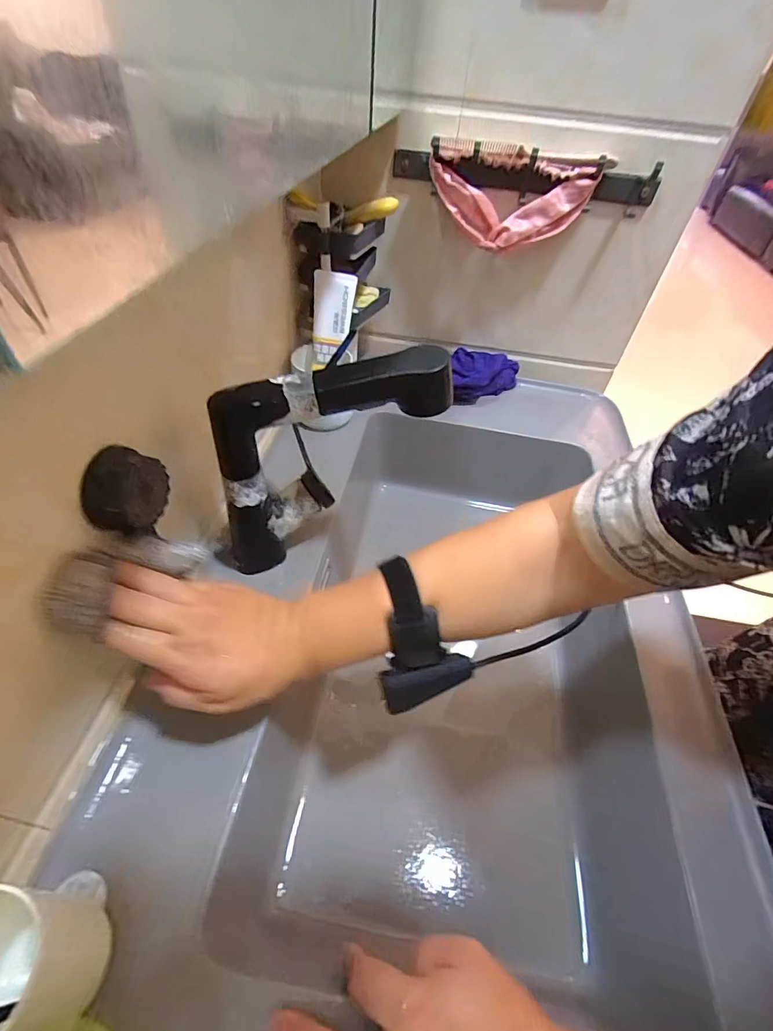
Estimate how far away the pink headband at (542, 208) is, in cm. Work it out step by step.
Edge pixels: (428, 164), (600, 180)
Physical size ≈ 22.6 cm
Size in the image = √((600 - 428)² + (180 - 164)²) = 173 px
Focal length ≈ 440 px
Distance = focal length · physical size / size in the image = 440 · 22.6 / 173 = 57.5 cm
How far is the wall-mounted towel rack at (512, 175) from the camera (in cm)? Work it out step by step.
Edge pixels: (392, 161), (658, 190)
Physical size ≈ 34.6 cm
Size in the image = √((658 - 392)² + (190 - 161)²) = 268 px
Distance = focal length · physical size / size in the image = 440 · 34.6 / 268 = 56.8 cm
